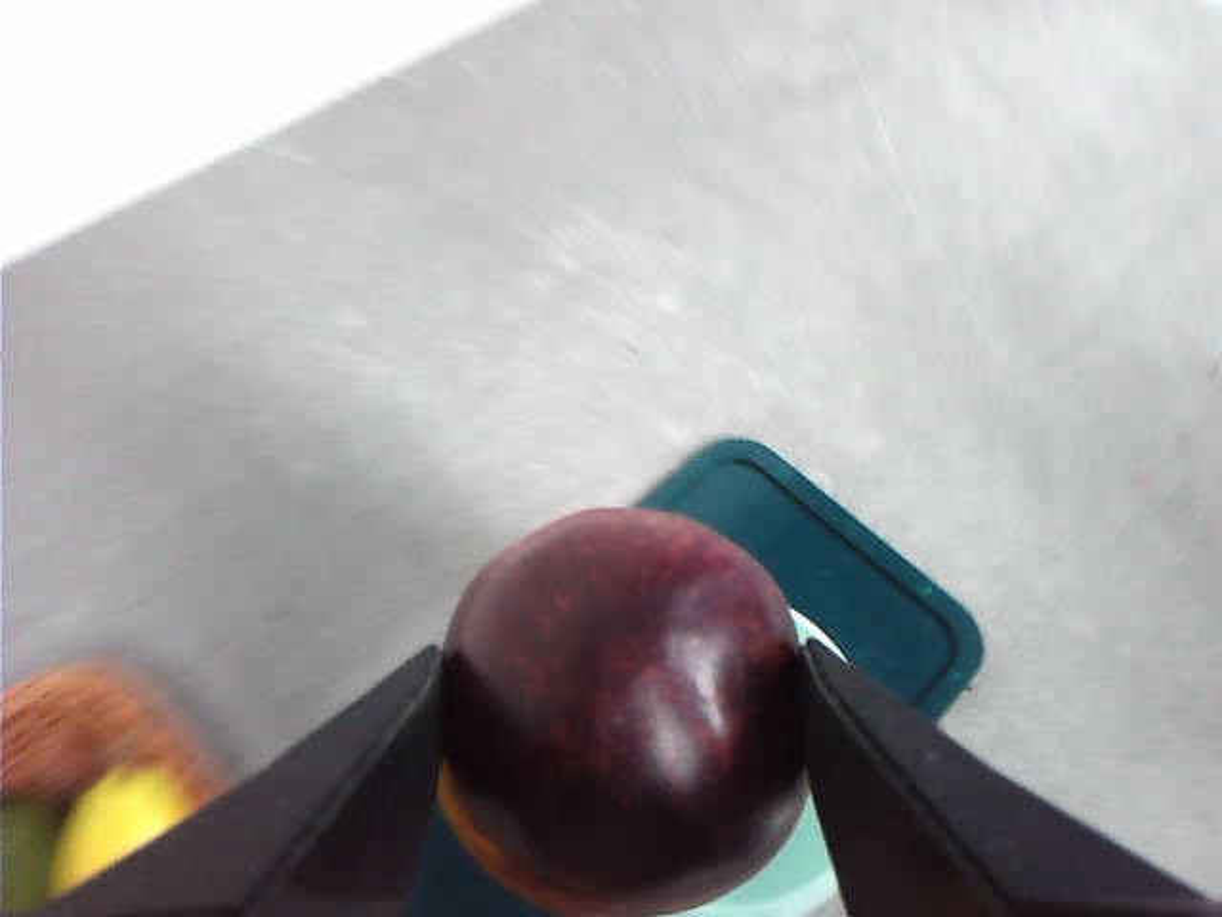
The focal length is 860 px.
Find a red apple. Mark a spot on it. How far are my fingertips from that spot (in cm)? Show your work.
Where the fingertips would meet: at (632, 668), depth ≈ 12.3 cm
Red apple: at (621, 774), depth ≈ 10.4 cm
Forward = object depth - fingertip depth = 10.4 - 12.3 = -1.9 cm
Right of the fingertips ≈ -0.1 cm
Down from the fingertips ≈ 0.8 cm
Total distance = sqrt(forward^2 + right^2 + down^2) = sqrt((-1.9)^2 + (-0.1)^2 + 0.8^2) = 2.1 cm
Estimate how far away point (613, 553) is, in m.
0.120
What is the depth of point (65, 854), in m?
0.276
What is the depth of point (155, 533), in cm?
40.9
